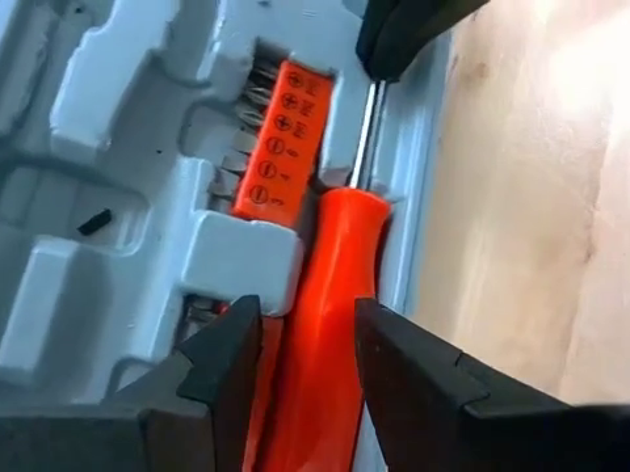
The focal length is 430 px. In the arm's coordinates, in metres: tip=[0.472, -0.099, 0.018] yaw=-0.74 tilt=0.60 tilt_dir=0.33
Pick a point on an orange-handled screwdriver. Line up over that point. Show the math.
Orange-handled screwdriver: at (319, 289)
Where the gripper would land: (301, 313)
Error right in the picture ≈ 0.005 m
Error up in the picture ≈ 0.006 m
Picture right, in the arm's axes = (cos(yaw), sin(yaw)) = (cos(-0.74), sin(-0.74)) = (0.738, -0.674)
Picture up, in the arm's axes = (-sin(yaw), cos(yaw)) = (0.674, 0.738)
Move = error right · picture right + error up · picture up = 0.005 · (0.738, -0.674) + 0.006 · (0.674, 0.738) = (0.008, 0.001) m
Target = tip + move = (0.472, -0.099) + (0.008, 0.001) = (0.480, -0.098) m
Distance to move = √(0.008² + 0.001²) = 0.008 m
Lined up already (within 0.02 m)? 0.008 < 0.02, so yes
